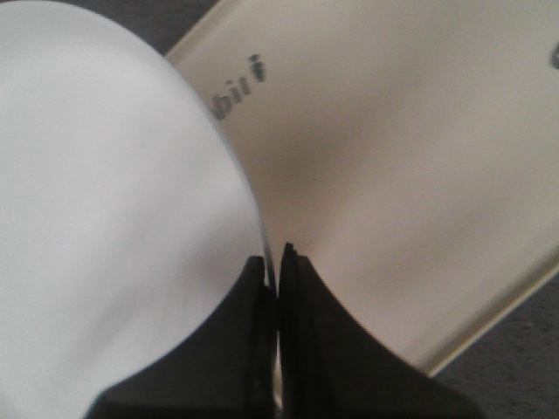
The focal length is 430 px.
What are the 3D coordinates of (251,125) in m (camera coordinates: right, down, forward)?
(-0.018, -0.042, 0.278)

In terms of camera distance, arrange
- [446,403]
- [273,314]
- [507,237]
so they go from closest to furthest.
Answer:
1. [446,403]
2. [273,314]
3. [507,237]

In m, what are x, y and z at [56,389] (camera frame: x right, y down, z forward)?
(-0.090, 0.080, 0.174)

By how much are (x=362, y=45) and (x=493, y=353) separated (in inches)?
7.67

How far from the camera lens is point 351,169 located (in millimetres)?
264

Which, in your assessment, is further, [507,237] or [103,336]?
[507,237]

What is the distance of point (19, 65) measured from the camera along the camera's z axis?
152mm

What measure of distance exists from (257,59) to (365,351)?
0.236 metres

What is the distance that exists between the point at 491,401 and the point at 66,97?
263 millimetres

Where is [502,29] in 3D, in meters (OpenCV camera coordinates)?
(0.130, -0.094, 0.253)

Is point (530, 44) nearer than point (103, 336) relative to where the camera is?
No

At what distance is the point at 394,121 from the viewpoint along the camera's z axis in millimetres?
259

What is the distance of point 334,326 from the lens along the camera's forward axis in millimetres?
82

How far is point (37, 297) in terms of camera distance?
0.176 meters

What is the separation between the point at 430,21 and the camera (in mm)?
259

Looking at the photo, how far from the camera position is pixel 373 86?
26.1 cm

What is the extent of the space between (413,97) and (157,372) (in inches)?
9.05

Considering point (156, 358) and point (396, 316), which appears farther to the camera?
point (396, 316)

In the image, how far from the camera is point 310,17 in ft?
0.898

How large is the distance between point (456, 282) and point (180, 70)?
0.219 meters

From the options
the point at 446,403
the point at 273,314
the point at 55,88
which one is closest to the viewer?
the point at 446,403

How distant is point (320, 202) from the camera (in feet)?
0.875
